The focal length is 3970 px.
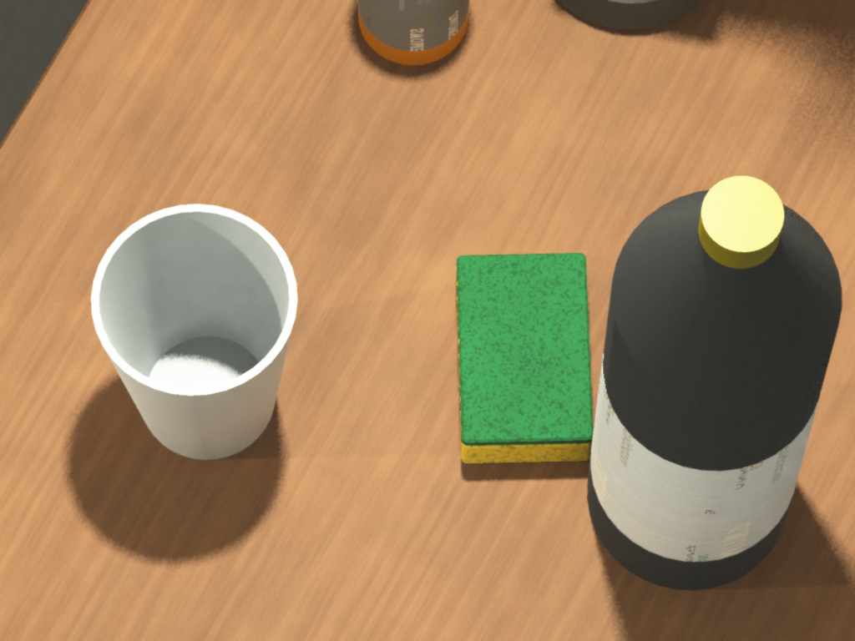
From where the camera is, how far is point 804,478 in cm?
173.2

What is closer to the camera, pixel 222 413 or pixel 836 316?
pixel 836 316

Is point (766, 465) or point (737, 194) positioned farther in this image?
point (766, 465)

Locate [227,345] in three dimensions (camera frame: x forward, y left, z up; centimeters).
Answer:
(175.0, 8.8, -1.1)

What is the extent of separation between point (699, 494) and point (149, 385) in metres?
0.229

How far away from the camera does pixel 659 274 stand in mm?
1484

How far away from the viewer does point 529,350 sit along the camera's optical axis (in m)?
1.722

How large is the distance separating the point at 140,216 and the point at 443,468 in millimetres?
181

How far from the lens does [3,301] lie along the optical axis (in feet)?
5.780

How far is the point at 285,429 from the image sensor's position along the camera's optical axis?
5.708ft

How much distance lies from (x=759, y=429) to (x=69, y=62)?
430 mm

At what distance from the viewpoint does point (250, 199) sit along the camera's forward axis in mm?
1780

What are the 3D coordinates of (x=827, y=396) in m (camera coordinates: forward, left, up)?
(1.746, -0.176, -0.034)

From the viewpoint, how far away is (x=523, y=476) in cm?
173.2

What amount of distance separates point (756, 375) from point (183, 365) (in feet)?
1.133

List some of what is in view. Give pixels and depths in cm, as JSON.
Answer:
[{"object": "bottle", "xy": [710, 383], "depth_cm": 149.2}]

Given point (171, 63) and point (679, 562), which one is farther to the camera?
point (171, 63)

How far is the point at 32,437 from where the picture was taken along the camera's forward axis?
68.43 inches
